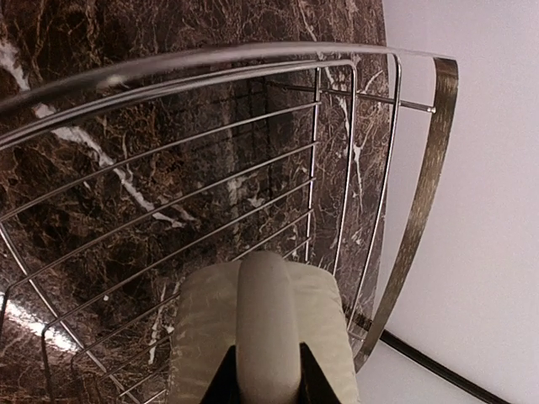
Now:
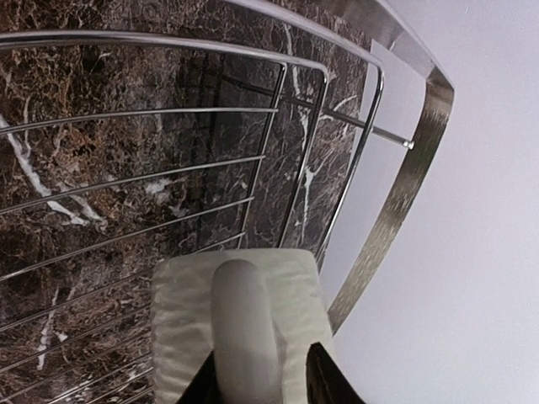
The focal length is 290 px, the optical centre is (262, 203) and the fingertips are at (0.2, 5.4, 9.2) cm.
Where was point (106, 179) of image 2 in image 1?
[196, 186]
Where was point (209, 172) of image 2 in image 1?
[274, 164]
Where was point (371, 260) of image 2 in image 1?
[422, 211]
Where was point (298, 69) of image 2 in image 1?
[329, 66]
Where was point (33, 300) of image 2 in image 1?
[145, 299]
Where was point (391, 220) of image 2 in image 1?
[430, 175]
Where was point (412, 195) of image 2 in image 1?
[443, 151]
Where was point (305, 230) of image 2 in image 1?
[362, 200]
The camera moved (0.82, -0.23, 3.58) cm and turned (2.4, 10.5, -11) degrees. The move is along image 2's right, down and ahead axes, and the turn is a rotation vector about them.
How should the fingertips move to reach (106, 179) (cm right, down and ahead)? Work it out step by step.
Match in image 1: (196, 186)
Lens distortion: too large to triangulate
Depth ~ 13.3 cm
Right of the camera ~ -8.0 cm
Down from the camera ~ -1.2 cm
From the fingertips = (right, down, depth) - fingertips = (-8.0, -1.2, 13.3) - (0.2, 5.4, 9.2) = (-8.2, -6.6, 4.1) cm
Between the fingers? no
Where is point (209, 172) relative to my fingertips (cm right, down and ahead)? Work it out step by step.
Match in image 1: (274, 164)
Lens distortion: too large to triangulate
Depth ~ 18.6 cm
Right of the camera = (x - centre x) * depth / focal length = (209 - 262) * 18.6 / 290 = -3.4 cm
Down from the camera = (y - centre y) * depth / focal length = (172 - 203) * 18.6 / 290 = -2.0 cm
From the fingertips = (right, down, depth) - fingertips = (-3.4, -2.0, 18.6) - (0.2, 5.4, 9.2) = (-3.6, -7.4, 9.4) cm
Between the fingers? no
